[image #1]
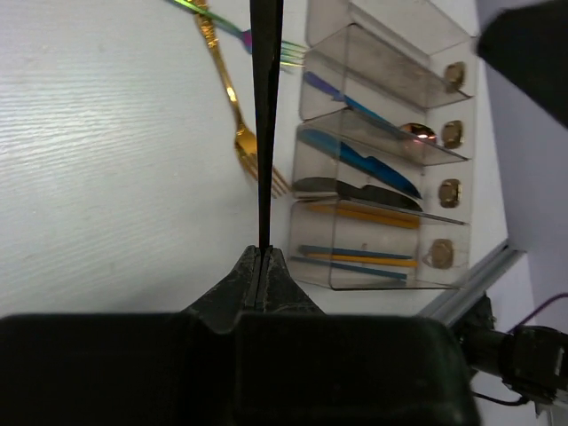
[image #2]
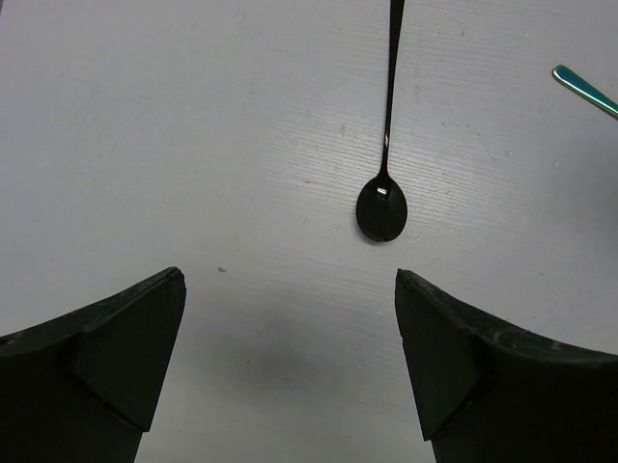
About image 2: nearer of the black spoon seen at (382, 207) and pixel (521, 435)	pixel (521, 435)
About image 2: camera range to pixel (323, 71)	309 mm
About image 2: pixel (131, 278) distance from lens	325 mm
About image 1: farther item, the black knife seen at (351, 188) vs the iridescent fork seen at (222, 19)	the black knife
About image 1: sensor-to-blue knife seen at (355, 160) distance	390 mm
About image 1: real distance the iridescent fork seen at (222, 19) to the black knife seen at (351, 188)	209 mm
